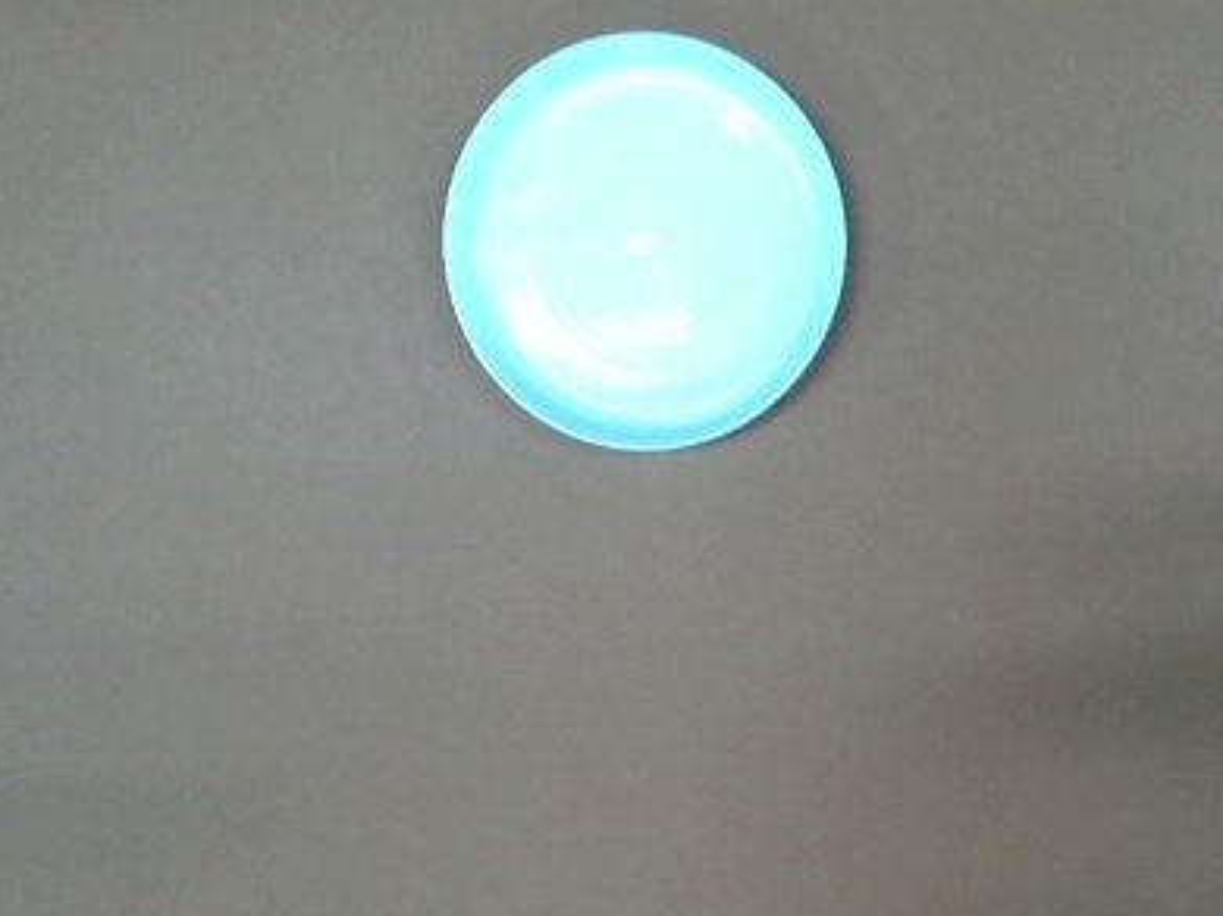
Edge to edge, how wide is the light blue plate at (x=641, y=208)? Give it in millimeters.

About 185 mm.

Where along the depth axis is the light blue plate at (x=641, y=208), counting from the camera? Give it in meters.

About 0.561 m.

